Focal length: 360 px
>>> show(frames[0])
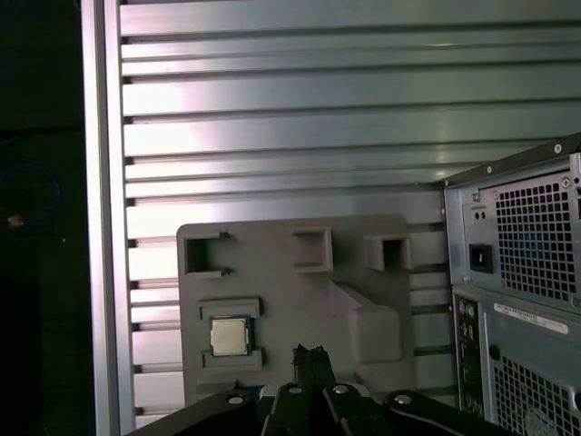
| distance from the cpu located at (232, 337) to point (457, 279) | 21.7 centimeters |
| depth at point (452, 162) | 35.5 centimeters |
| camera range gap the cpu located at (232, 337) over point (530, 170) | 8.6 centimeters |
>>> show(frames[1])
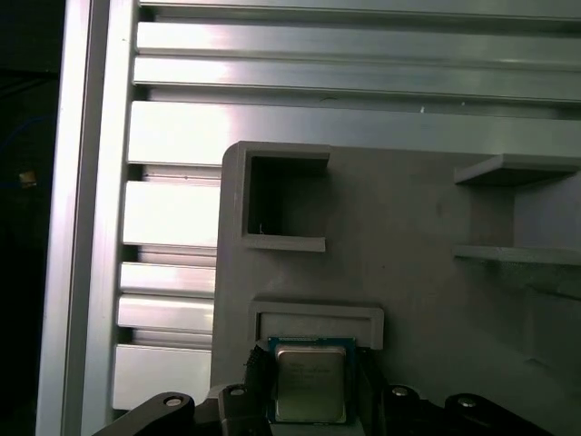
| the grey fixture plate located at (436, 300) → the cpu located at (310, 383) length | 6.8 centimeters |
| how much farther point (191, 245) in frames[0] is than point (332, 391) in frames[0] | 20.1 centimeters |
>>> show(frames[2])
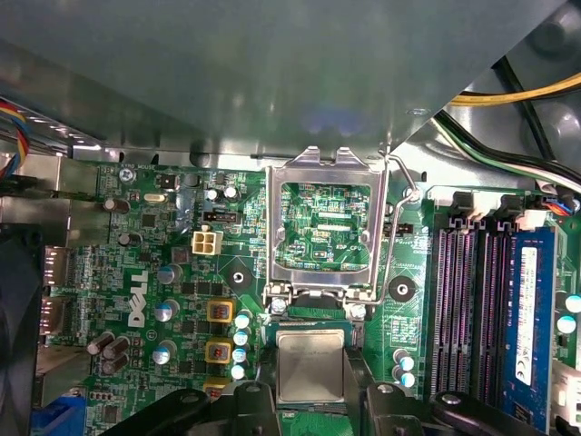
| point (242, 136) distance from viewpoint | 14.0 centimeters |
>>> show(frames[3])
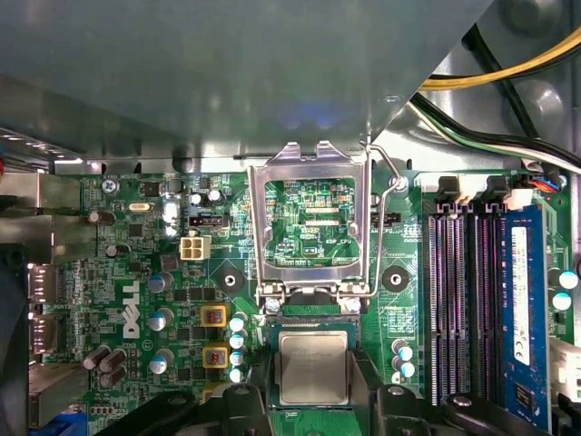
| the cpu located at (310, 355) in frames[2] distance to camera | 15.7 centimeters |
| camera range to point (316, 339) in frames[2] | 15.8 centimeters |
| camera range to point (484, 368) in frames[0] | 28.6 centimeters |
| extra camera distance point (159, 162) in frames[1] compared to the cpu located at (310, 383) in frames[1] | 3.3 centimeters |
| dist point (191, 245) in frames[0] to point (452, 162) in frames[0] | 26.3 centimeters |
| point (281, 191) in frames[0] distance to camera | 35.1 centimeters |
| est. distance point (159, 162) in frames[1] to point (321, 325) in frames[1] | 10.9 centimeters |
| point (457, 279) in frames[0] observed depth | 33.9 centimeters |
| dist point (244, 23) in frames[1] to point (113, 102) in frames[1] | 7.6 centimeters |
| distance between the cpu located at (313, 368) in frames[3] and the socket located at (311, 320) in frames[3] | 2.1 centimeters |
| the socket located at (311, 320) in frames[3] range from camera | 15.7 centimeters |
